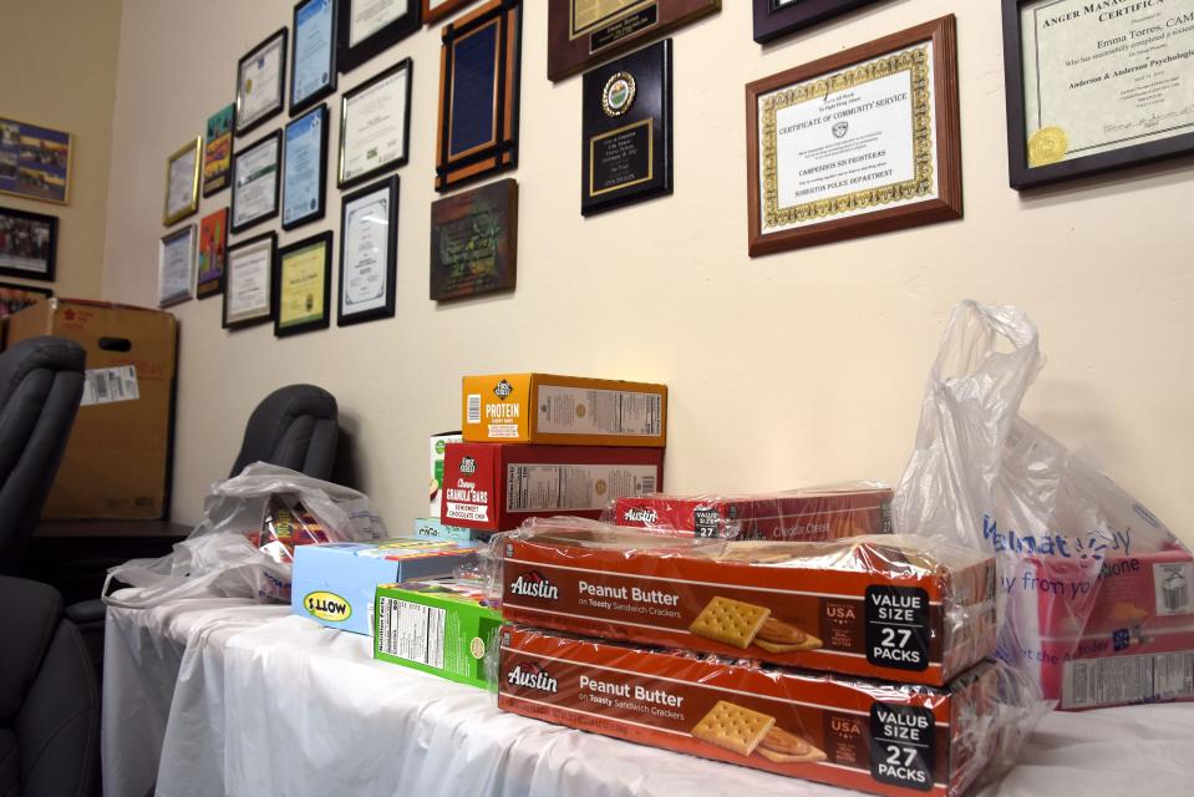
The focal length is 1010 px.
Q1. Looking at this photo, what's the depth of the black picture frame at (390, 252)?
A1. Around 1.85 meters

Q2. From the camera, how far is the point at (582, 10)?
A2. Around 1.50 meters

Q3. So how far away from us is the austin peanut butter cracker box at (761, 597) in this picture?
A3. Around 0.74 meters

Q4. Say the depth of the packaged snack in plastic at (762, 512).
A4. Around 0.97 meters

